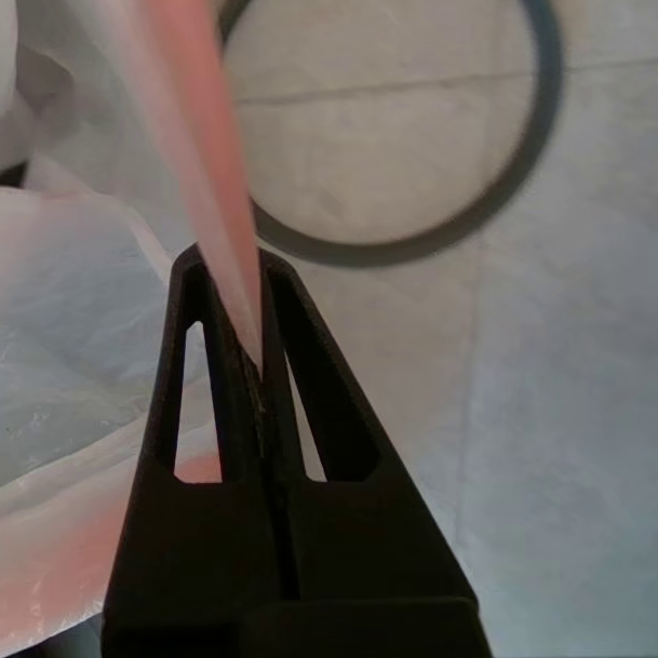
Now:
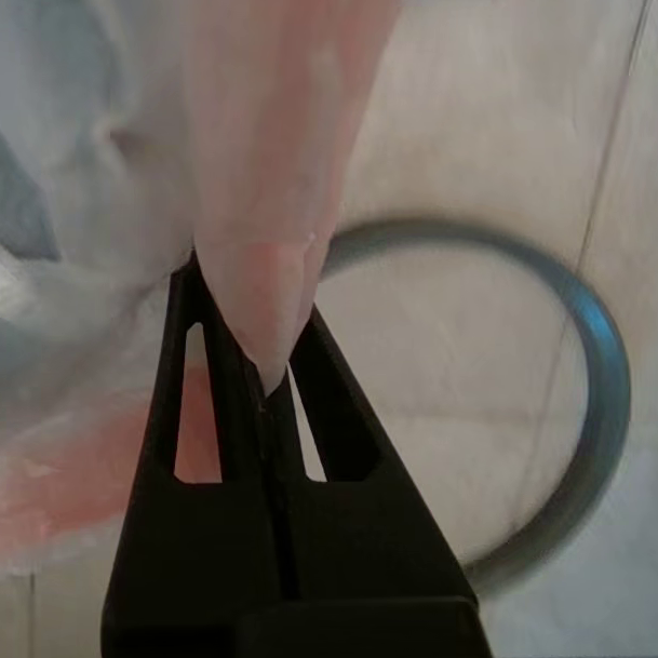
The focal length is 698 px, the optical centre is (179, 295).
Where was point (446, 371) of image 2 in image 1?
[401, 49]
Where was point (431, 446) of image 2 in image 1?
[401, 119]
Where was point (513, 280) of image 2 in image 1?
out of view
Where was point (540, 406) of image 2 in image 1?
[492, 69]
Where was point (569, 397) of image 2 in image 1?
[518, 56]
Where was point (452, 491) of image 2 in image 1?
[426, 157]
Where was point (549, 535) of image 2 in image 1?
[518, 185]
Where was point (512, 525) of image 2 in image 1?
[487, 182]
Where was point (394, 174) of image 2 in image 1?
out of view
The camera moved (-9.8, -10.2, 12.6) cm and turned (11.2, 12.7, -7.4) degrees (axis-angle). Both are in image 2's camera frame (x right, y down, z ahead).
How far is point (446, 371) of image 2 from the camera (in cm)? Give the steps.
Same point in image 1: (401, 49)
Lens distortion: small
Without the rotation = (401, 49) rotated by (-11.2, -12.7, 7.4) degrees = (252, 220)
Parallax in x = 252 - 446 = -194 px
Pixels from centre = 252 - 179 = 73 px
Depth = (focal length * move right - pixels from centre * move ahead) / parallax = (698 * (-9.8) - 73 * 12.6) / (-194) = (-6840.4 - 919.8) / (-194) = -7760.2 / (-194) = 40.0 cm
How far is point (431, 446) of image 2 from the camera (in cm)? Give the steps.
Same point in image 1: (401, 119)
Lens distortion: small
Without the rotation = (401, 119) rotated by (-11.2, -12.7, 7.4) degrees = (247, 282)
Parallax in x = 247 - 431 = -184 px
Pixels from centre = 247 - 179 = 68 px
Depth = (focal length * move right - pixels from centre * move ahead) / parallax = (698 * (-9.8) - 68 * 12.6) / (-184) = (-6840.4 - 856.8) / (-184) = -7697.2 / (-184) = 41.8 cm
